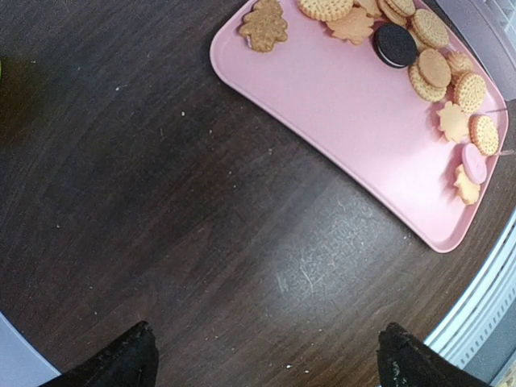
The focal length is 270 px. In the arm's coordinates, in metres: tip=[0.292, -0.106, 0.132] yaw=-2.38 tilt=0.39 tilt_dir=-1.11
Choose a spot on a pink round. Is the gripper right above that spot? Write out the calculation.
Pink round: pixel (476, 167)
Spot straight below the gripper: (249, 258)
Error right in the image ≈ 0.234 m
Error up in the image ≈ 0.083 m
Image right, in the arm's axes = (cos(yaw), sin(yaw)) = (cos(-2.38), sin(-2.38)) = (-0.724, -0.690)
Image up, in the arm's axes = (-sin(yaw), cos(yaw)) = (0.690, -0.724)
Move = error right · image right + error up · image up = 0.234 · (-0.724, -0.690) + 0.083 · (0.690, -0.724) = (-0.112, -0.222) m
New position = tip + move = (0.292, -0.106) + (-0.112, -0.222) = (0.180, -0.328) m
Length of the move = √((-0.112)² + (-0.222)²) = 0.249 m
Lined up (within 0.02 m)? 0.249 ≥ 0.02, so no
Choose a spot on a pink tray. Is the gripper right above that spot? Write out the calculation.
Pink tray: pixel (355, 106)
Spot straight below the gripper: (249, 258)
Error right in the image ≈ 0.090 m
Error up in the image ≈ 0.128 m
Image right, in the arm's axes = (cos(yaw), sin(yaw)) = (cos(-2.38), sin(-2.38)) = (-0.724, -0.690)
Image up, in the arm's axes = (-sin(yaw), cos(yaw)) = (0.690, -0.724)
Move = error right · image right + error up · image up = 0.090 · (-0.724, -0.690) + 0.128 · (0.690, -0.724) = (0.023, -0.155) m
New position = tip + move = (0.292, -0.106) + (0.023, -0.155) = (0.315, -0.261) m
Length of the move = √(0.023² + (-0.155)²) = 0.157 m
Lined up (within 0.02 m)? 0.157 ≥ 0.02, so no
